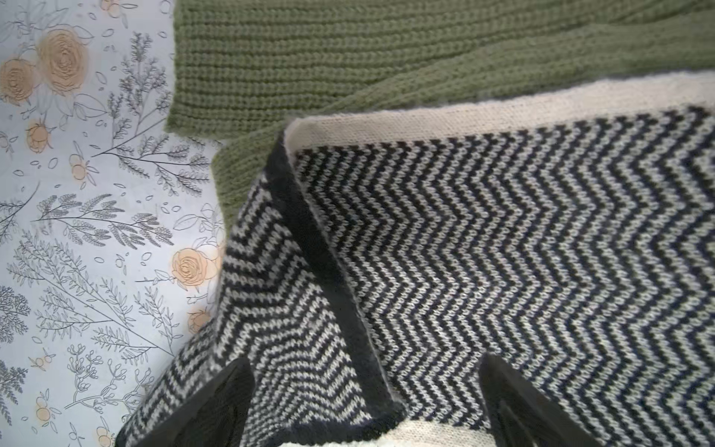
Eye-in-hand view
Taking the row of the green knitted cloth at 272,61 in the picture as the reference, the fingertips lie below it.
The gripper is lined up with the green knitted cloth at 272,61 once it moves 5.4 centimeters to the left and 10.2 centimeters up.
